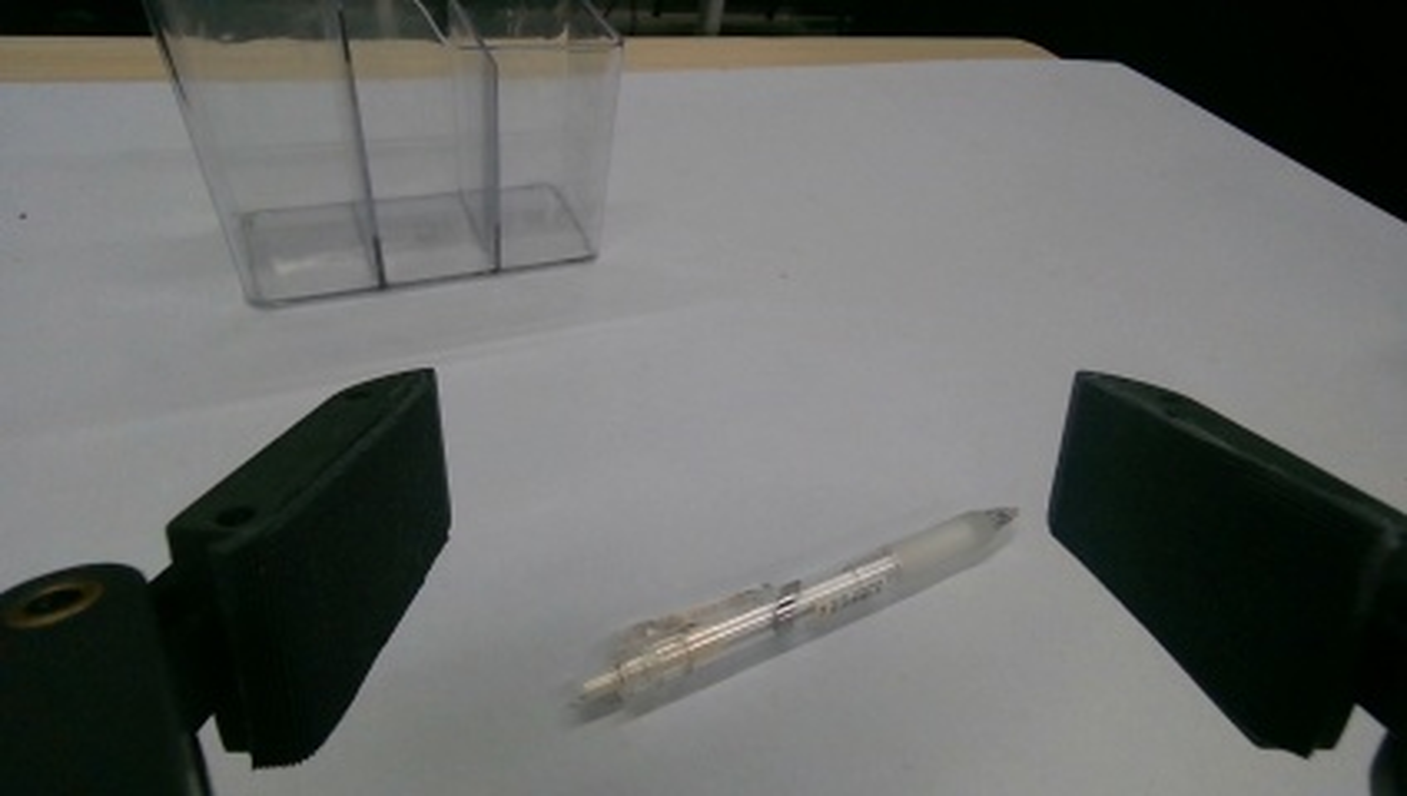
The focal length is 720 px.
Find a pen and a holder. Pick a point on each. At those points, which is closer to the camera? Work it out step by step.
Pen: pixel (798, 608), depth ≈ 20.1 cm
Holder: pixel (389, 140), depth ≈ 22.7 cm
Depths: 20.1 < 22.7
Closer to the camera: pen
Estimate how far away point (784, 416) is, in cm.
25.3
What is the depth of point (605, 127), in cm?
25.3
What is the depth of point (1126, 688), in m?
0.20
